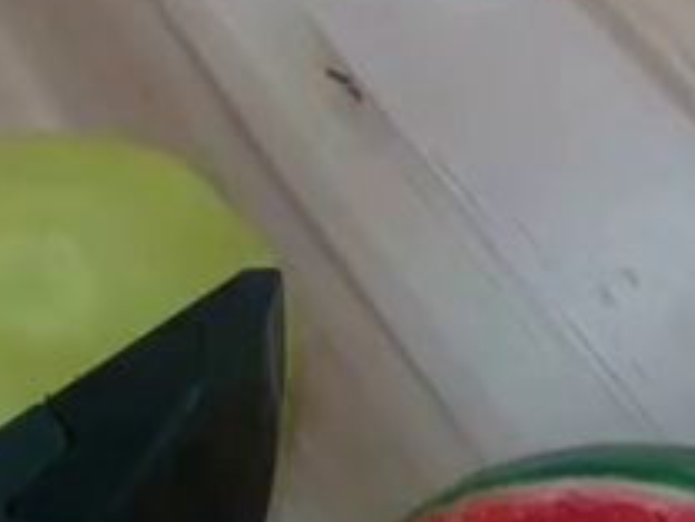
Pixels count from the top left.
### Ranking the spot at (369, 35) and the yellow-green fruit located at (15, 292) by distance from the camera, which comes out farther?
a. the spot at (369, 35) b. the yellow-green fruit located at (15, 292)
a

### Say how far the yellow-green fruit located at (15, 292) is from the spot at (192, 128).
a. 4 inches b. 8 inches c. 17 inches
a

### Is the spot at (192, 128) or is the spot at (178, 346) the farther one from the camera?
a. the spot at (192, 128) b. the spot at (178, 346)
a

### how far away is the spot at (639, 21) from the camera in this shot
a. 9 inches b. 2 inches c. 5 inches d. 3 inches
a

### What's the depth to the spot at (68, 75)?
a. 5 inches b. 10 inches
b

